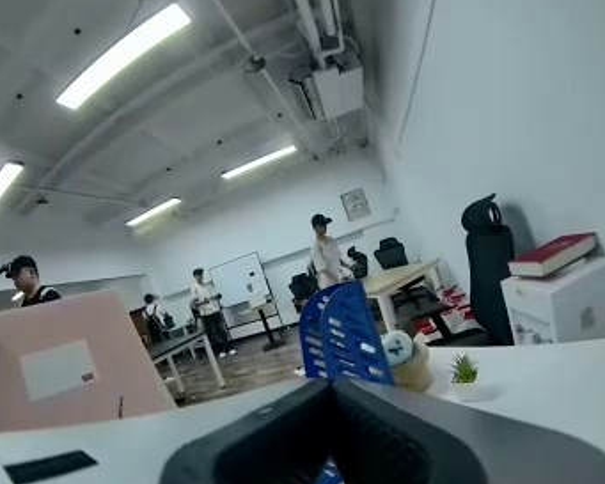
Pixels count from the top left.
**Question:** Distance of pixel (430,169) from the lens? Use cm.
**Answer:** 219.9 cm.

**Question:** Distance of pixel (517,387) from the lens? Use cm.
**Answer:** 39.4 cm.

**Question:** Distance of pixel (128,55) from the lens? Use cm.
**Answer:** 151.0 cm.

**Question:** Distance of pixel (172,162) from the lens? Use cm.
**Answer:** 439.8 cm.

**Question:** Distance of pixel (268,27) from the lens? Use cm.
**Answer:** 229.0 cm.

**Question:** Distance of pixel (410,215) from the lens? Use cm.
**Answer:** 378.6 cm.

